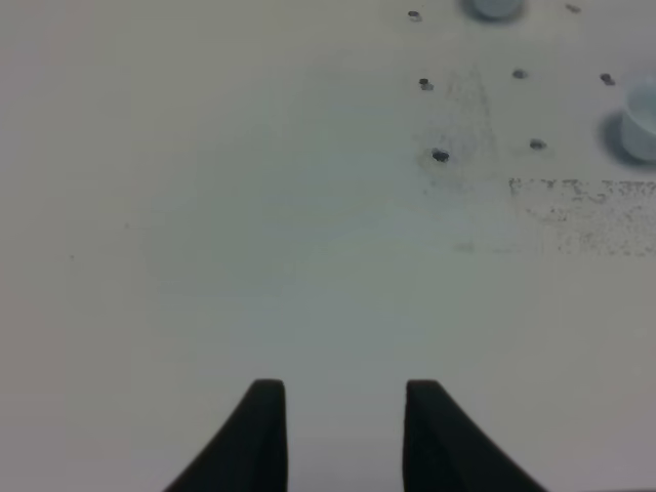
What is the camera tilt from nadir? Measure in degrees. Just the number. 32
